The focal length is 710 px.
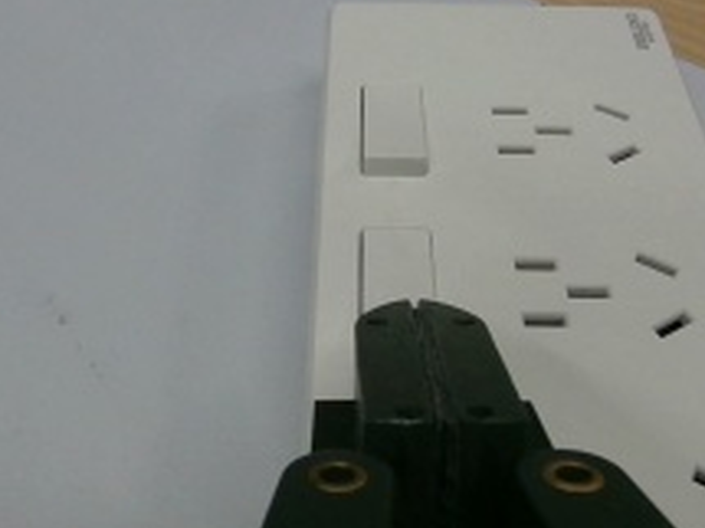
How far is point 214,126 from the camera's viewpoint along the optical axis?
198mm

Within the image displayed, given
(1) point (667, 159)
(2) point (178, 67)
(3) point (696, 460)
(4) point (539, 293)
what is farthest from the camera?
(2) point (178, 67)

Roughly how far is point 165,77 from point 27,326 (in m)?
0.09

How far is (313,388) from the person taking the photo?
99 mm

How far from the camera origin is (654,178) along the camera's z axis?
149 millimetres

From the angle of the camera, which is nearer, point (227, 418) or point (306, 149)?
point (227, 418)

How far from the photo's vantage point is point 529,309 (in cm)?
12.8

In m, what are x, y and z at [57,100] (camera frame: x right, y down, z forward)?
(-0.083, -0.046, 0.204)

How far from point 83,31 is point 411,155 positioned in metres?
0.13

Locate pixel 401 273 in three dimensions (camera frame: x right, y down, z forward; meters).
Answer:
(0.009, 0.002, 0.133)

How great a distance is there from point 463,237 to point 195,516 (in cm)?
7.3

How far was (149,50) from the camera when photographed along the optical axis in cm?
21.8

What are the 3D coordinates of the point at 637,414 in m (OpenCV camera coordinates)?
(0.047, 0.025, 0.115)

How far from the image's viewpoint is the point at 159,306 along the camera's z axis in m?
0.16

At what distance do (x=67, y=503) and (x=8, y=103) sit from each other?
123 mm

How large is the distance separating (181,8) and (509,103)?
12.2 cm

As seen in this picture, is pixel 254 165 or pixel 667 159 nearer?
pixel 667 159

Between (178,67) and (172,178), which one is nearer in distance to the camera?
(172,178)

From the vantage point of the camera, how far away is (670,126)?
0.16 metres

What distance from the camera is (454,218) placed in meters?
0.14

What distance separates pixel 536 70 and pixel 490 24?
2.1cm

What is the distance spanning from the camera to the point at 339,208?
144 millimetres

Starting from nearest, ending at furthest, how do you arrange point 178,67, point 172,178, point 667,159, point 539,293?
1. point 539,293
2. point 667,159
3. point 172,178
4. point 178,67
